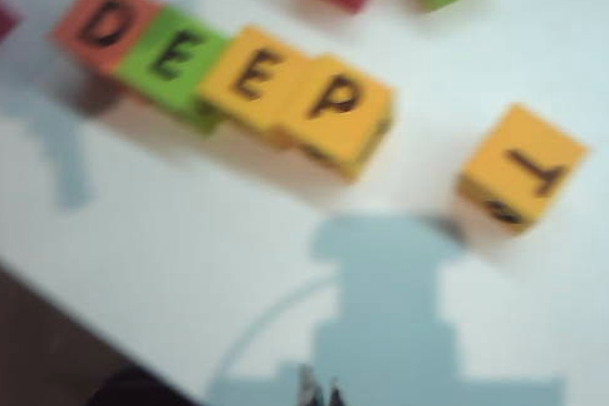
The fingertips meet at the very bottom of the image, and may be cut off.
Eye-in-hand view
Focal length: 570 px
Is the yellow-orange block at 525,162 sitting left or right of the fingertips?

right

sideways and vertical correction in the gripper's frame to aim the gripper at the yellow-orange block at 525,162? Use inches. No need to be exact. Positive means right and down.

3, 3

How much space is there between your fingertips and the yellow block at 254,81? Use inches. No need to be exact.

10

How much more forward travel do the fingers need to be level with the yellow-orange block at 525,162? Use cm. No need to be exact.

21

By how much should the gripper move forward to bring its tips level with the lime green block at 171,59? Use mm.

258

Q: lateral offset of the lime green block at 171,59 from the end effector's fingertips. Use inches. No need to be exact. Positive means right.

-5

